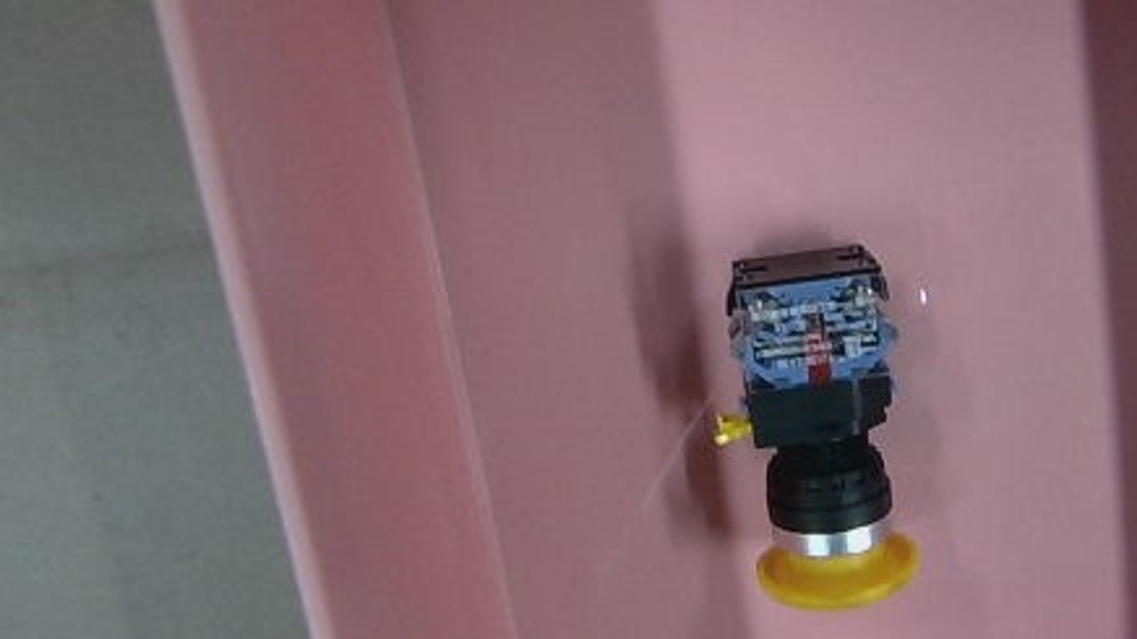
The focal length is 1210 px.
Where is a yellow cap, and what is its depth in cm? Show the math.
Pixel: (833, 582)
Opposite edges: (760, 581), (916, 567)
Span in the image = √((916 − 760)² + (581 − 567)²) = 157 px
Actual span ≈ 3.6 cm
Depth = focal length × actual span / span in the image = 1210 × 3.6 / 157 = 27.7 cm
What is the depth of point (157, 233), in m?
0.277
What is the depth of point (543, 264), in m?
0.281
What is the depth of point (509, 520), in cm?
29.4
